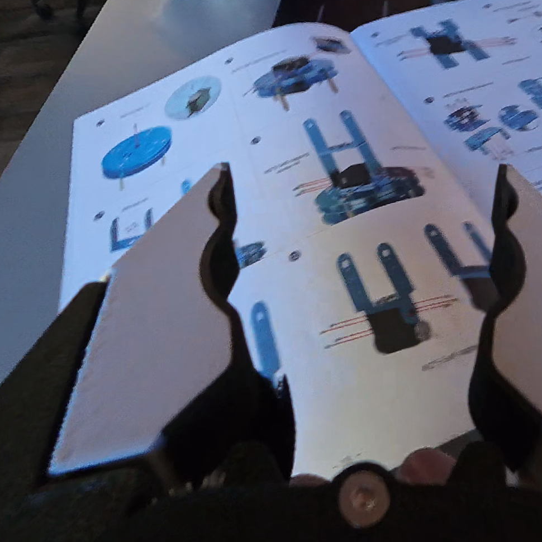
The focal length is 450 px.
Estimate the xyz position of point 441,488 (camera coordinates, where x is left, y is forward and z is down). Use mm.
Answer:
(-20, 53, 25)

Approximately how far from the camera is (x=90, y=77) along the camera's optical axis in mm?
370

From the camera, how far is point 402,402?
0.527 ft

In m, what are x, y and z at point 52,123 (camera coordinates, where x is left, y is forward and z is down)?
(0.146, 0.346, -0.107)

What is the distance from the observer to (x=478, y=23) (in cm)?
28.8

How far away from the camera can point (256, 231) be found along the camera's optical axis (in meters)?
0.22

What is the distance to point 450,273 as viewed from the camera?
17.9 cm

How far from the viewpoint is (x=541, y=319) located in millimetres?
73

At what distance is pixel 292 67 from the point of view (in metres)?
0.28

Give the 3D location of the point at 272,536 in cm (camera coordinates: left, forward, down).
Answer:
(-0.1, 5.4, 2.8)

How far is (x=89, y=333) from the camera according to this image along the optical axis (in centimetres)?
8.7

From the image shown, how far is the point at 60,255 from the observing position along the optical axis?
0.885 ft
